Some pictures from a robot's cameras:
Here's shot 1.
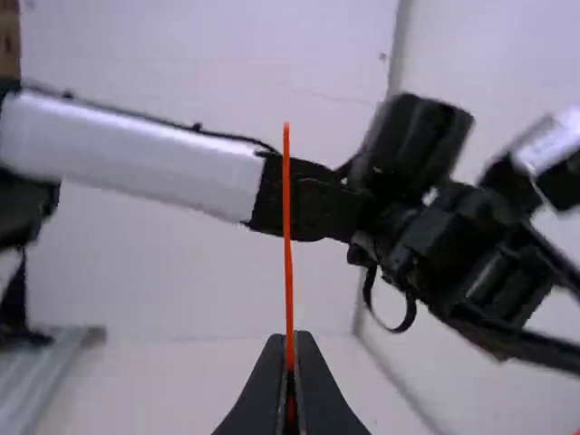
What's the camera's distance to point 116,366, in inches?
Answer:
28.9 in
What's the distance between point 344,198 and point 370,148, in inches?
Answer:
1.9 in
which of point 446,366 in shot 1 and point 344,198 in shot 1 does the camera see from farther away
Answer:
point 446,366 in shot 1
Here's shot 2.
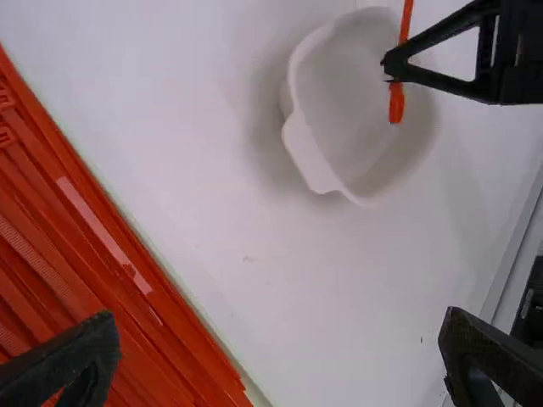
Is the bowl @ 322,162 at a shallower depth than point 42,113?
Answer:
no
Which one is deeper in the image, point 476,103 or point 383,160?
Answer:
point 476,103
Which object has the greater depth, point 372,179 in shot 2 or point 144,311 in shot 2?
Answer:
point 372,179 in shot 2
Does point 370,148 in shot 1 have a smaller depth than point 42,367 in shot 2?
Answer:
no
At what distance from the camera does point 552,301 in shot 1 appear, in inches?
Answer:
19.1 in
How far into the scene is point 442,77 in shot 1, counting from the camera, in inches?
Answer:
27.6 in
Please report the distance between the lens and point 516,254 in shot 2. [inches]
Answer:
19.5 in
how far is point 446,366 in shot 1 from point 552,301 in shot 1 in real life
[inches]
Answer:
10.1 in
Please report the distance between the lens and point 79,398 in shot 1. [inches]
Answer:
25.0 in
